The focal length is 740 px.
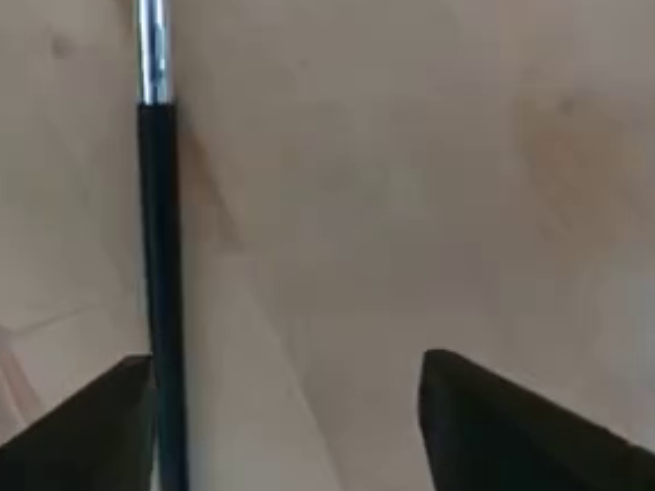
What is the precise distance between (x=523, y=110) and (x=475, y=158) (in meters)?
0.010

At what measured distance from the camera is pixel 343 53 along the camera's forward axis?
0.118m

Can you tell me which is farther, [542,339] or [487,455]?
[542,339]

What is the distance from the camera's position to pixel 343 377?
0.137 m

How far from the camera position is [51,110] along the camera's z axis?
118 millimetres

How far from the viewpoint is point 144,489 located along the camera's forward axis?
9.1cm

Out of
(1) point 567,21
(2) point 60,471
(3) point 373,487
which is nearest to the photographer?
(2) point 60,471

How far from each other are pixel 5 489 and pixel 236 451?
84 millimetres

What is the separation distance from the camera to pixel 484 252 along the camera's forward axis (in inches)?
5.12

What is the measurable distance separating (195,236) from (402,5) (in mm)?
50

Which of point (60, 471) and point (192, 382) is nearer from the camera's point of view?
point (60, 471)

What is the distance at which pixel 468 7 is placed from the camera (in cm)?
11.7

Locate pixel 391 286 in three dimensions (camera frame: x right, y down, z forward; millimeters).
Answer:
(10, 7, 131)

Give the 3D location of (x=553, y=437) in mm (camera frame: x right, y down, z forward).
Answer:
(23, 20, 81)

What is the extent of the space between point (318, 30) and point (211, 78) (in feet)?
0.060

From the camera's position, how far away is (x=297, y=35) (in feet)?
0.383

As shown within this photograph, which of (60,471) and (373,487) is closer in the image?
(60,471)

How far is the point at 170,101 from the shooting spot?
0.118 meters

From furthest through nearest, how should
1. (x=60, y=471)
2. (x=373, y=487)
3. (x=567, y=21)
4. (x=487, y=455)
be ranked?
(x=373, y=487), (x=567, y=21), (x=487, y=455), (x=60, y=471)

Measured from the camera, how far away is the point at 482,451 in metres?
0.088

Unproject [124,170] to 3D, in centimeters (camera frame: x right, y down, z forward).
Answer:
(-3.5, -1.3, 12.2)

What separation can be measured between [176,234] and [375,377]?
45mm

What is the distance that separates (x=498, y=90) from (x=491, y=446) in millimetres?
59
